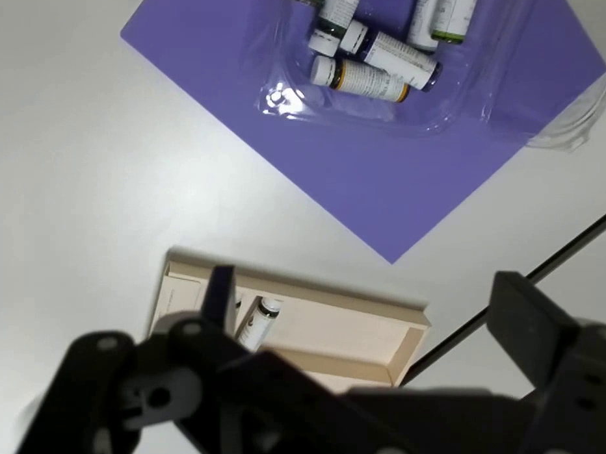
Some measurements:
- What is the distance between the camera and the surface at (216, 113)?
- 39.6cm.
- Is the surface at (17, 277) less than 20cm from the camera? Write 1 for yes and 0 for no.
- 0
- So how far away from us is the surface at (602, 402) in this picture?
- Approximately 8.8cm.
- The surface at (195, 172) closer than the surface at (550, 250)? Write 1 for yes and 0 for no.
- 1
